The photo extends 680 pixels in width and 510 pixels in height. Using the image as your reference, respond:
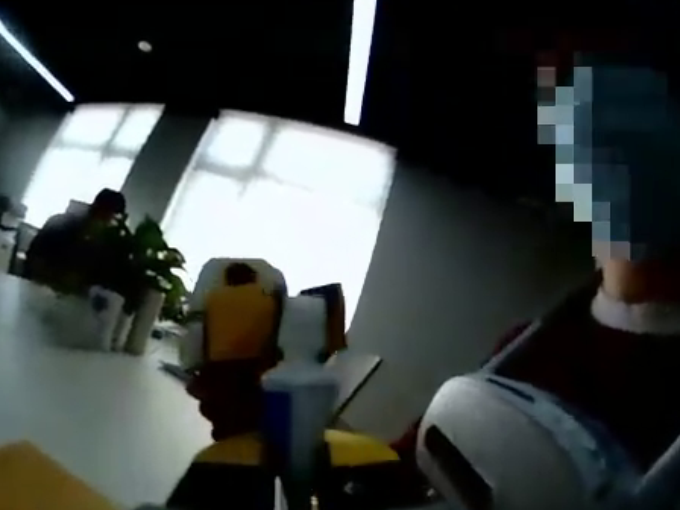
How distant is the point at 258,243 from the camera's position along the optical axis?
2.573 meters

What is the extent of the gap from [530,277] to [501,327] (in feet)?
1.822

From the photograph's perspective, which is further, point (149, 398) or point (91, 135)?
point (91, 135)

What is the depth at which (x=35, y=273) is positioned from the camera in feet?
3.071

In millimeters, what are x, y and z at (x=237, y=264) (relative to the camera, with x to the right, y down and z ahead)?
(-73, 6, 220)

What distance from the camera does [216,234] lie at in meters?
2.570

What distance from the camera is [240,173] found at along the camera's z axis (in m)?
2.737

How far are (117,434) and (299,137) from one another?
2.931 metres

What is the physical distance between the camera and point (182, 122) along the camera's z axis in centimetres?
285.4

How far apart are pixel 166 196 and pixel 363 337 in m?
2.167

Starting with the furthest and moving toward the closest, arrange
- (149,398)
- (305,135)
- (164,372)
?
1. (305,135)
2. (164,372)
3. (149,398)

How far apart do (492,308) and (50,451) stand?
109.67 inches

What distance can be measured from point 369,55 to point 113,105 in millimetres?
3271

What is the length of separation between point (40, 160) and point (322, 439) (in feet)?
16.213

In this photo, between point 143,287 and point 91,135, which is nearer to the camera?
point 143,287

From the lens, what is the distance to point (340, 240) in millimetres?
2622

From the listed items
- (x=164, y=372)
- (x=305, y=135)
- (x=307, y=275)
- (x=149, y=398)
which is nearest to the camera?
(x=149, y=398)

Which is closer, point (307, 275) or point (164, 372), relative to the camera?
point (164, 372)

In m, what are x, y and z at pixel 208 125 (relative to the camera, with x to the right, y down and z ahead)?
(-1.278, -1.359, 2.854)

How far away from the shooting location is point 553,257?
2.556 metres

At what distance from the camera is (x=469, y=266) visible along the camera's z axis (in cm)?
255.5

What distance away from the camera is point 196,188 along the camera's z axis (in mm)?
2673

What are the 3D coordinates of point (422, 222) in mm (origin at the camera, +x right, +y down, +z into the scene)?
(712, -288, 2669)
